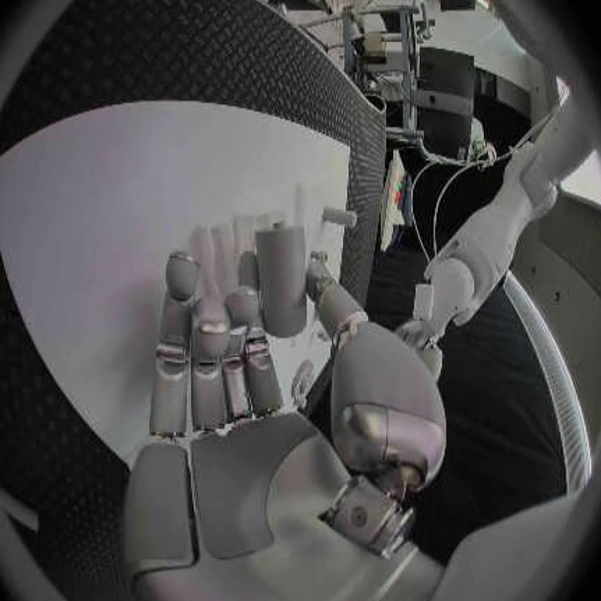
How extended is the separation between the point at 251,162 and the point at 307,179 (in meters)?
0.08

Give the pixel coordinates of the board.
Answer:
(109, 208)

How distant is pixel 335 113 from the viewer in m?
0.22

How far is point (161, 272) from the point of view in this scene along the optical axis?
92 millimetres

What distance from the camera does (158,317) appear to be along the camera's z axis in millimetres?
96

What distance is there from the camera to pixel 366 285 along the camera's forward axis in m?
0.61

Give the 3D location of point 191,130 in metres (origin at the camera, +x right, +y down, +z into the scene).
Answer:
(-0.063, -0.083, 0.083)

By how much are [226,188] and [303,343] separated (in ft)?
0.72

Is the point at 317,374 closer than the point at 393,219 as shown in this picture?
Yes

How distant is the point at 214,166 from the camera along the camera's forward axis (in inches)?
4.05

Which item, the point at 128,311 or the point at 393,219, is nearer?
the point at 128,311

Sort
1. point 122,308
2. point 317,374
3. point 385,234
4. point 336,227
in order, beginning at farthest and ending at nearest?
1. point 385,234
2. point 317,374
3. point 336,227
4. point 122,308

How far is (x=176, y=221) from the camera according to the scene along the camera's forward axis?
0.09 metres

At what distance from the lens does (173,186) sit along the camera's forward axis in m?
0.09

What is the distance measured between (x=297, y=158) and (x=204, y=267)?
12.8 cm

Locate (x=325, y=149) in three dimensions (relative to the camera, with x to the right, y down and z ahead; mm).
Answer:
(34, -153, 210)

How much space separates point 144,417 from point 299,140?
0.24m

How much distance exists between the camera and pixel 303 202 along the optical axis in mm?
196
